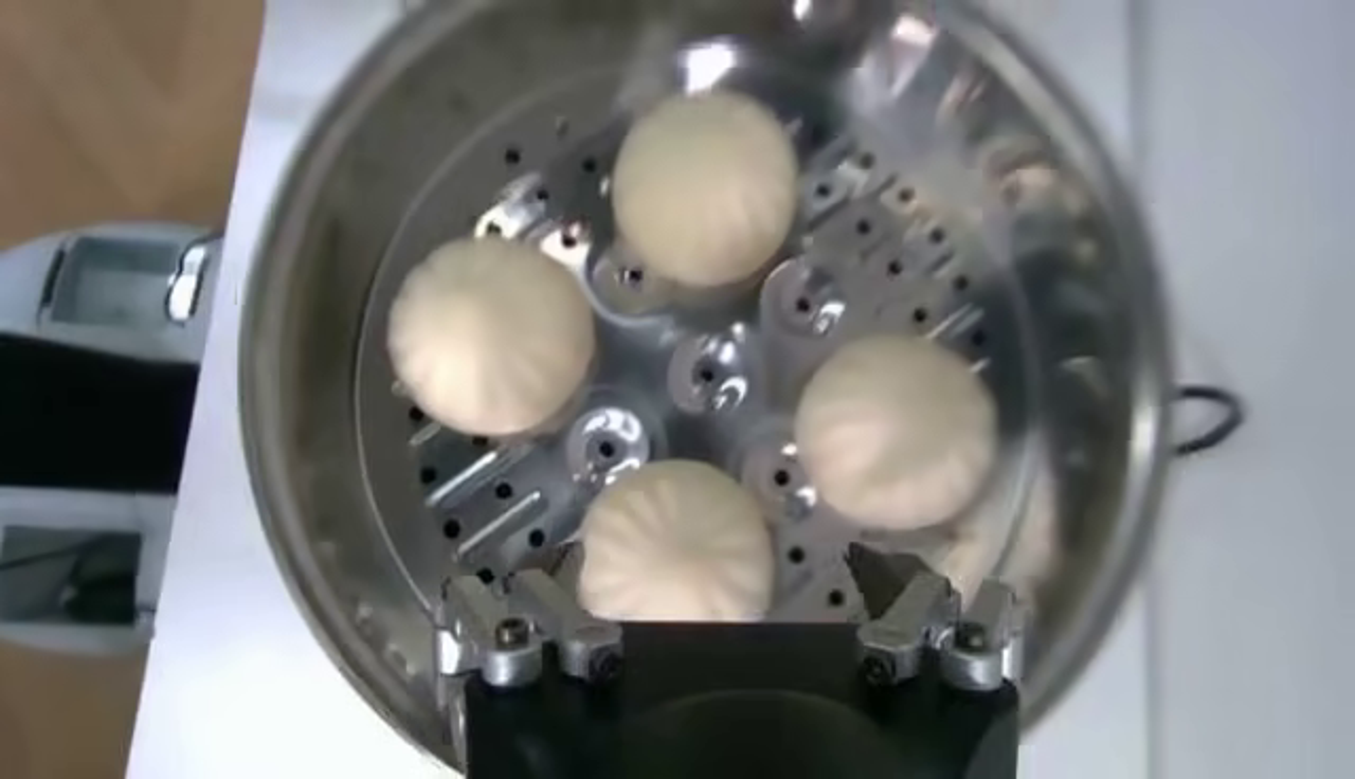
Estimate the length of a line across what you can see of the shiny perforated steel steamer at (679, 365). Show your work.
Real span ≈ 29.1 cm
Endpoints: (242, 397), (1162, 330)
Span in pixels = √((1162 − 242)² + (397 − 330)²) = 922 px
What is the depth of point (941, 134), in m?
0.28
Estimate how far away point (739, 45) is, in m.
0.29
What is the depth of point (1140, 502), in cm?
21.7
